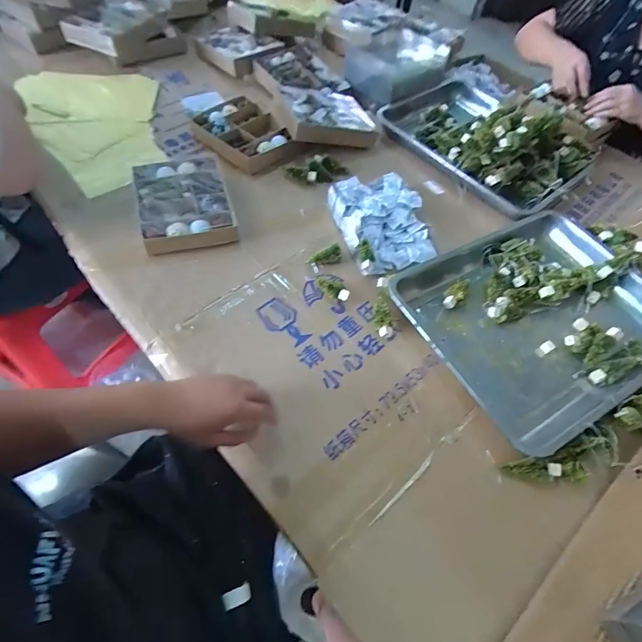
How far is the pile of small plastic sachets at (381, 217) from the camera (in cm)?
77.4
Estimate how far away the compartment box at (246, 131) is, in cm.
90.0
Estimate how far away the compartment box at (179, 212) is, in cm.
76.1
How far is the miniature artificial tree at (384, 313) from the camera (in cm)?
66.4
